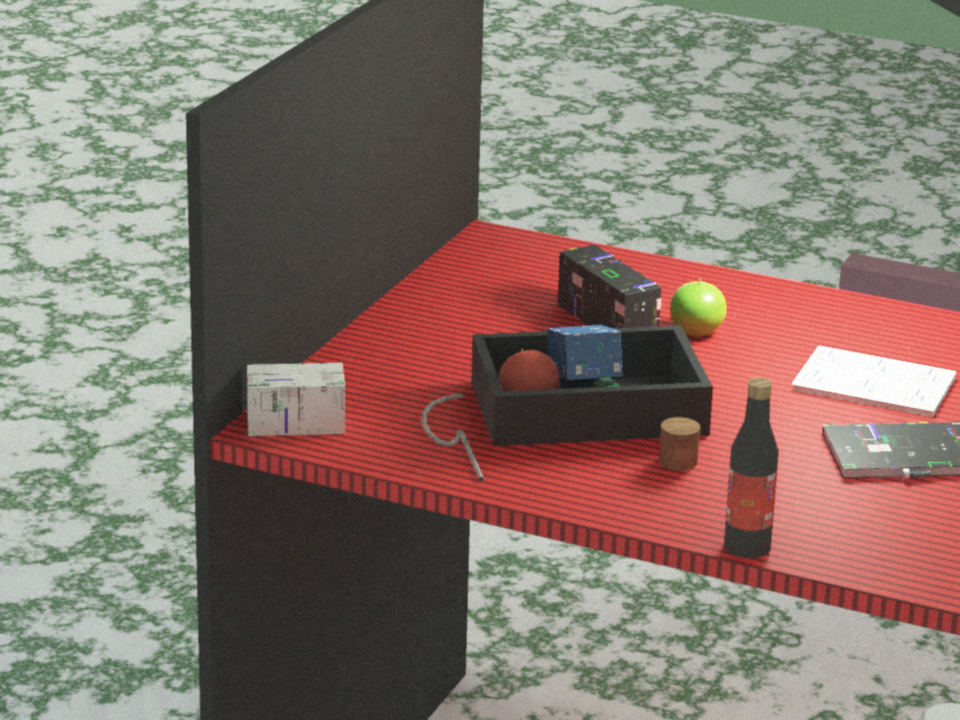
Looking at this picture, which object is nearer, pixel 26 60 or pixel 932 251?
pixel 932 251

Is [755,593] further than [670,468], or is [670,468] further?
[755,593]

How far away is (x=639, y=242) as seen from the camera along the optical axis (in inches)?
256.06

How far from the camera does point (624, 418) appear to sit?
141.64 inches

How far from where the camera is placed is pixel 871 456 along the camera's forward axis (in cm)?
355.5

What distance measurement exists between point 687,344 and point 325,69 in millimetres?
634

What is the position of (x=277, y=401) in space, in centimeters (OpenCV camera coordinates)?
(-27.3, 5.6, 357.5)

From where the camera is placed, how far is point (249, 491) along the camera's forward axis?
372.7 centimetres

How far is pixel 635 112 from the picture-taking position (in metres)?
7.345

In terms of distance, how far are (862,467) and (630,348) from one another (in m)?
0.411

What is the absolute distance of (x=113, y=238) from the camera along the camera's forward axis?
21.143 feet

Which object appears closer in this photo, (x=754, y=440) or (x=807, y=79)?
(x=754, y=440)

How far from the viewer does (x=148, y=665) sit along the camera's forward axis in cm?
469.6

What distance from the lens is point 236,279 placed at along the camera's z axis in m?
3.560

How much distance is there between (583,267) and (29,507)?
1.706 metres

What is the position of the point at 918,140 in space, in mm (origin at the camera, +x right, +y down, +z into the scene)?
(1189, -595, 7200)

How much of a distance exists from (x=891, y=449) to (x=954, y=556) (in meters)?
0.268
